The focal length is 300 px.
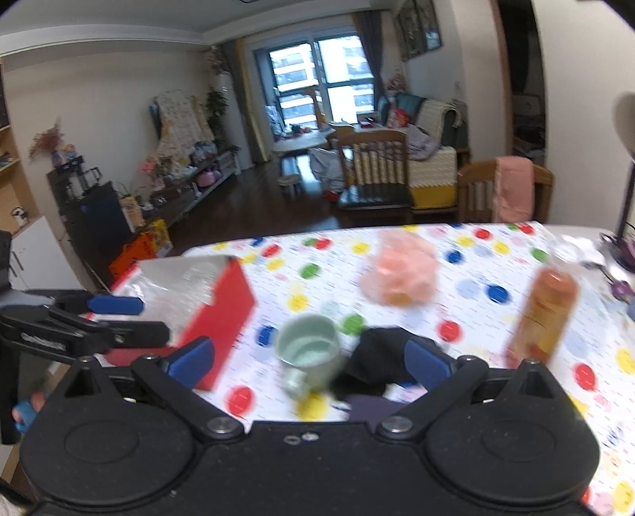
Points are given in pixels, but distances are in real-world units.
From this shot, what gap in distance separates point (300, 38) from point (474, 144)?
142.34 inches

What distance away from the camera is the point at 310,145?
3045 mm

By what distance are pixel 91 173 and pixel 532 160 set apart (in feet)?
13.51

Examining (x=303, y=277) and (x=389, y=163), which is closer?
(x=303, y=277)

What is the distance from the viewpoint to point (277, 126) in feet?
15.66

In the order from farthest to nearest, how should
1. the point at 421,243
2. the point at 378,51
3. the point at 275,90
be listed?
the point at 275,90 → the point at 378,51 → the point at 421,243

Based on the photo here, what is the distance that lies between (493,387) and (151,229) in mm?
2750

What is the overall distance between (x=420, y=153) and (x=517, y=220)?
3.088 ft

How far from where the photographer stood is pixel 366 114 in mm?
4081

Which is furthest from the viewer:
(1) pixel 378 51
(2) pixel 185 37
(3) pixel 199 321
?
(1) pixel 378 51

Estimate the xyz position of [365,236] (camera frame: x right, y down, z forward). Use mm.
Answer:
(121, -79, 660)

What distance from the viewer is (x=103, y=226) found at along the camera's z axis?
74.55 inches

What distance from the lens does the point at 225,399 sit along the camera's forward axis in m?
0.38

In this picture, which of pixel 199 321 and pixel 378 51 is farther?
pixel 378 51

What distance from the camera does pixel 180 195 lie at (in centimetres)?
298.3

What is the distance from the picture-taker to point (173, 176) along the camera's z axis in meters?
3.05

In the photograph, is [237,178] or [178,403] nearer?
[178,403]

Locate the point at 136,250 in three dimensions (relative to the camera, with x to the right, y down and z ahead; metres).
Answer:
(-1.464, -0.179, 2.169)

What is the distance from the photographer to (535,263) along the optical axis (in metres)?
0.46

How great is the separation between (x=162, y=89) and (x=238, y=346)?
382.8 cm

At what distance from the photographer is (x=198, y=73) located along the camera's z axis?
354.5cm

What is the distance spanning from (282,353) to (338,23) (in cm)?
486.3

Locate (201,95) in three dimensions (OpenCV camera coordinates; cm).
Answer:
(-165.3, -265.3, 365.9)
